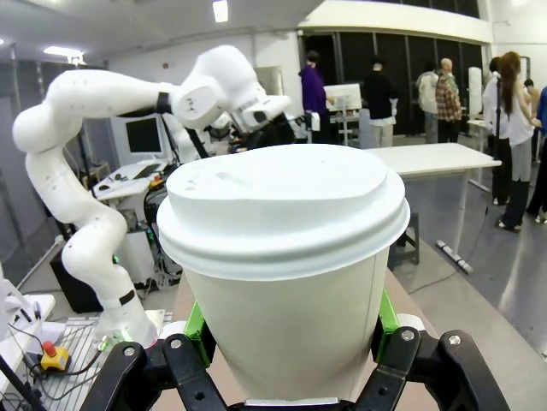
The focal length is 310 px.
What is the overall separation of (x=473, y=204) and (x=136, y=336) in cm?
362.3

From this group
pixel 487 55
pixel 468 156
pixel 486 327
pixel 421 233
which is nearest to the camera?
pixel 486 327

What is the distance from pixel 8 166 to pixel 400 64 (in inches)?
291.89

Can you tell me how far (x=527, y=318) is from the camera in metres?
1.455

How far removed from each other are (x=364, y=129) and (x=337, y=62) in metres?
2.375

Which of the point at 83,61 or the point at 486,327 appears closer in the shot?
the point at 486,327

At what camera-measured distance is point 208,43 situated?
5525mm

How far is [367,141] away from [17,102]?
16.157 ft

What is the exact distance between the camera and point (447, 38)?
5722 millimetres

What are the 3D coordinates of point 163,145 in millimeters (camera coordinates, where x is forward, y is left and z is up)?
(2783, 1037, 641)

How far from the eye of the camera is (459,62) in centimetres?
603.9

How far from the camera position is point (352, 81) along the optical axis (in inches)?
242.05

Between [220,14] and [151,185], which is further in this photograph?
[220,14]

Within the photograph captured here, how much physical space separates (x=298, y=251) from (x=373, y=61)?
458.2 centimetres

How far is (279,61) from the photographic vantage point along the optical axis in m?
5.848

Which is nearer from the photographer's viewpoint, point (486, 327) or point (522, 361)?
point (522, 361)

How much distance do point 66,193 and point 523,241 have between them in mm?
3282

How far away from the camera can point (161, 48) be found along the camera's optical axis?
5.395 metres

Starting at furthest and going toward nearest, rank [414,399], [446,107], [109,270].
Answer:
1. [446,107]
2. [109,270]
3. [414,399]

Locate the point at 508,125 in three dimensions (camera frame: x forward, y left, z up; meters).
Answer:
(2.151, -2.118, 0.786)

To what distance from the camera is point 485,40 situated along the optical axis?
5.496 meters

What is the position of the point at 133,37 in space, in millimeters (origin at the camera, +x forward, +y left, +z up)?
(4278, 2339, 2940)

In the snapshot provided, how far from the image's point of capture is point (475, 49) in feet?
19.407
